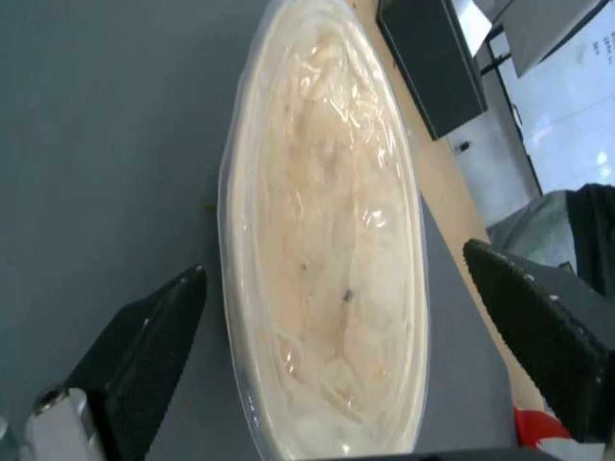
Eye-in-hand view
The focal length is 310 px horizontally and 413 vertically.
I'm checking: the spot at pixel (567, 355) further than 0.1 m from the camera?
no
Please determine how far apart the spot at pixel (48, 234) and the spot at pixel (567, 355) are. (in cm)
16 cm
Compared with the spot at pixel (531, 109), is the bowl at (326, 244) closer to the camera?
yes
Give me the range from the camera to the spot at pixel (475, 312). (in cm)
50 cm
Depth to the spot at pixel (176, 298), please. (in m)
0.09 m
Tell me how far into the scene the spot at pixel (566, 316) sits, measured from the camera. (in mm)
76 mm
